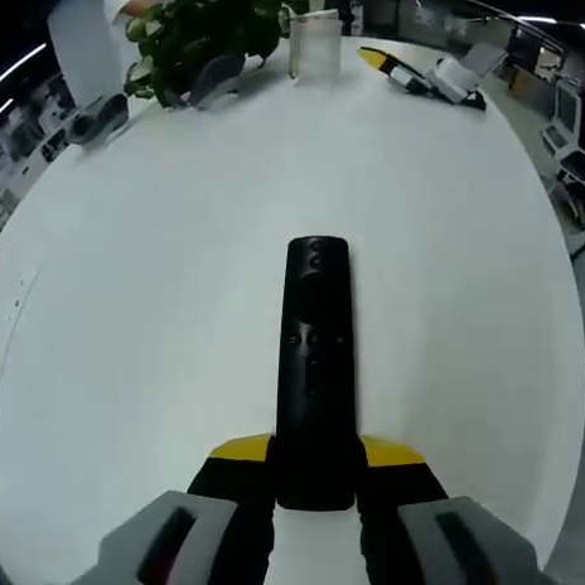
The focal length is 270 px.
Give your best guess for how wide the black remote control is. Answer in centimetres. -> The real width of the black remote control is roughly 3.4 centimeters.
